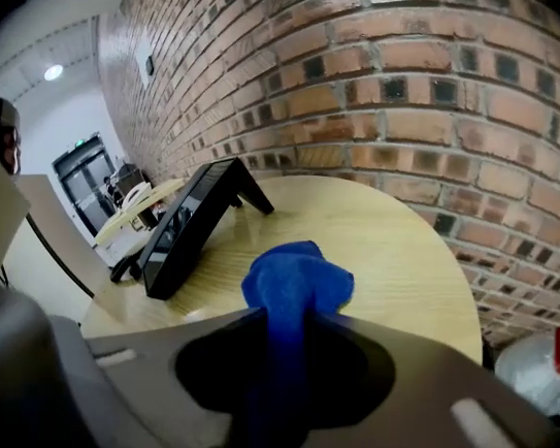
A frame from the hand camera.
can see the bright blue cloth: Yep
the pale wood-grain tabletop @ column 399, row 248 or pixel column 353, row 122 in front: pale wood-grain tabletop @ column 399, row 248
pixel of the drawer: Drawer not visible
